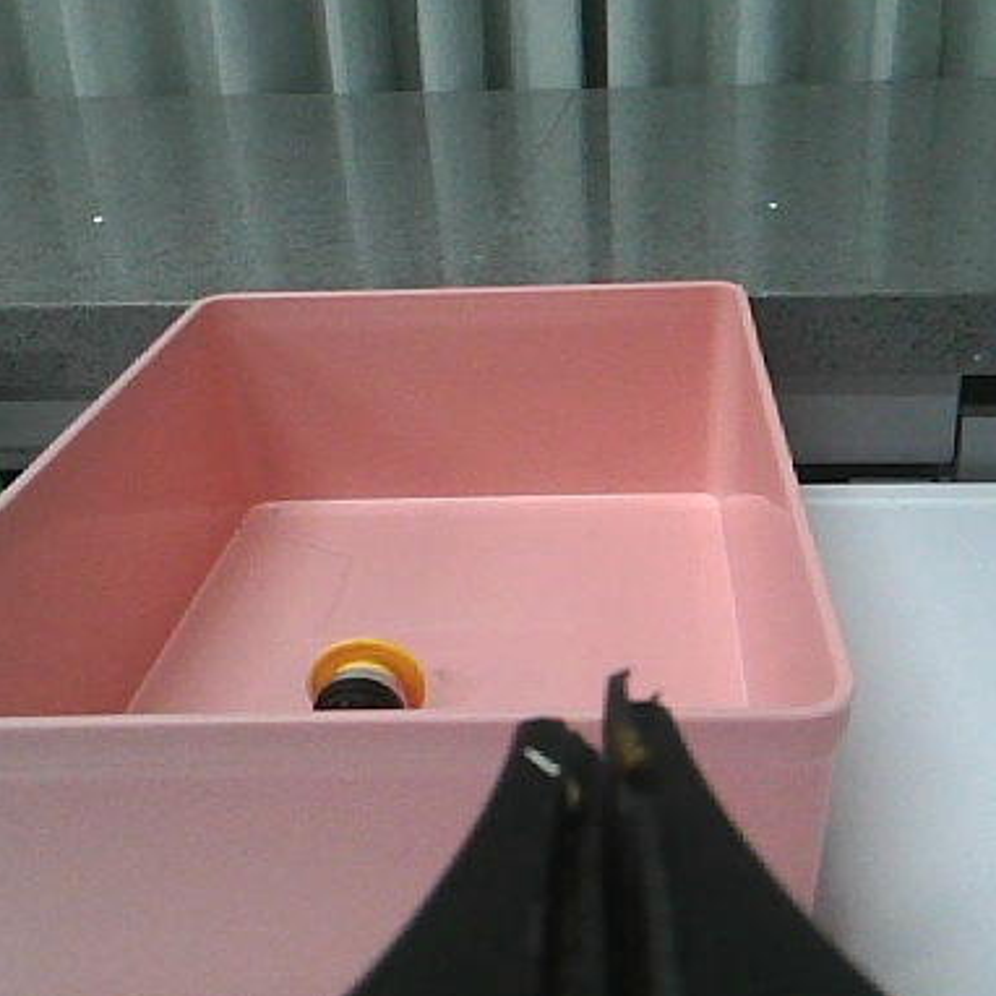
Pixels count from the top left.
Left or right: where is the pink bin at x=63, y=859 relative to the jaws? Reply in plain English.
With respect to the fingers, the pink bin at x=63, y=859 is located on the left.

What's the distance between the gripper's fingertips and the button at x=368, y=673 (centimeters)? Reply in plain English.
The straight-line distance between the gripper tips and the button at x=368, y=673 is 30.5 centimeters.

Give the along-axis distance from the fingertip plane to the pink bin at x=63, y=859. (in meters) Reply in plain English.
The approach-axis offset between the TCP and the pink bin at x=63, y=859 is 0.152 meters.

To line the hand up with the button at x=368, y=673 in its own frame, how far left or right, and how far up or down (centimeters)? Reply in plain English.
Aligning the claw with the button at x=368, y=673 in gripper coordinates takes 7.1 centimeters to the left and 13.7 centimeters down.

